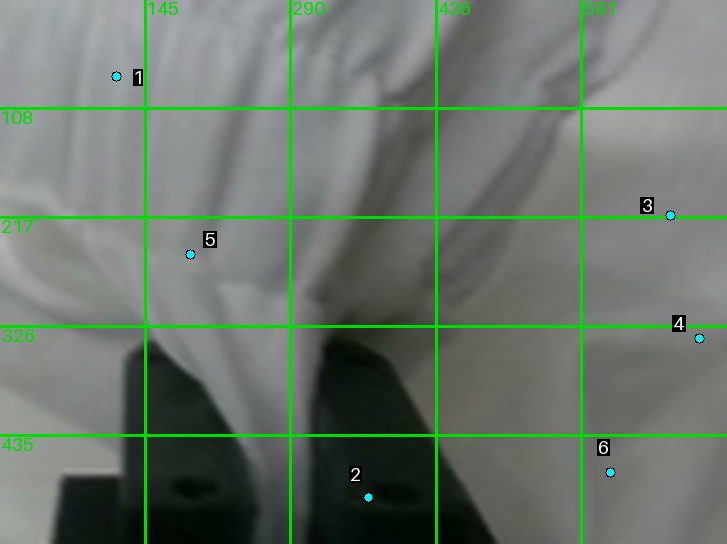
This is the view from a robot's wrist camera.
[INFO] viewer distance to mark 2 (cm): 7.8
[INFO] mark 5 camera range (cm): 9.8
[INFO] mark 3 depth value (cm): 22.8
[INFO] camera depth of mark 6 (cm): 19.0
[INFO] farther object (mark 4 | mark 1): mark 4
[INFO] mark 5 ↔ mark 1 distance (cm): 1.8
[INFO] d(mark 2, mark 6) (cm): 12.0
